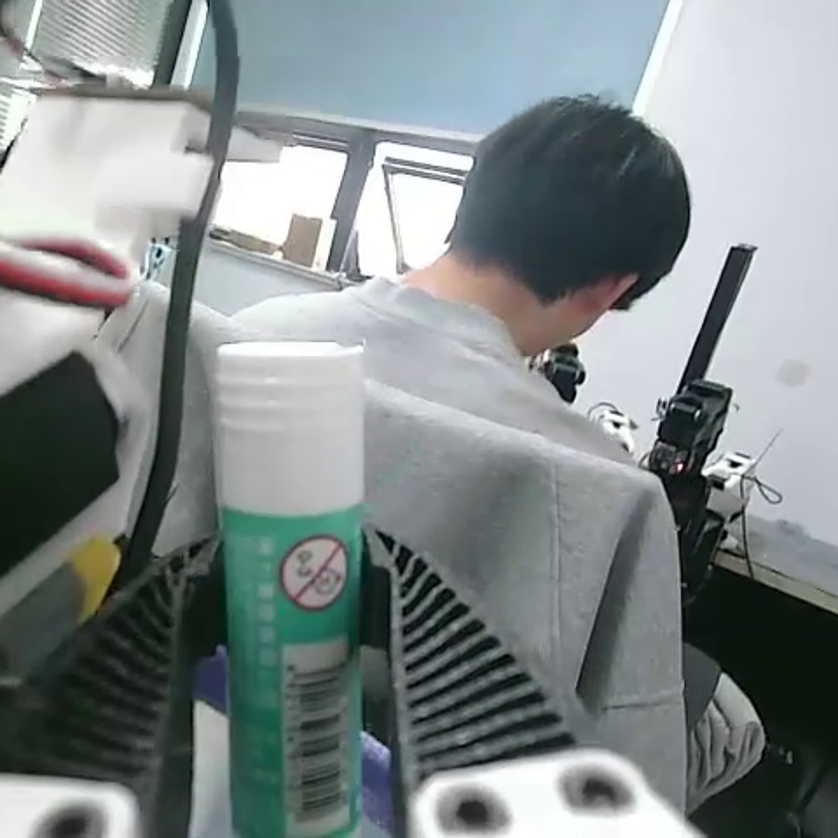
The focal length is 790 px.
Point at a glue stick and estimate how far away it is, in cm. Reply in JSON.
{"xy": [292, 524], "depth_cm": 11.8}
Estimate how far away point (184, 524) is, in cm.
58.5
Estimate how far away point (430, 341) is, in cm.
56.9
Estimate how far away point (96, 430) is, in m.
0.119
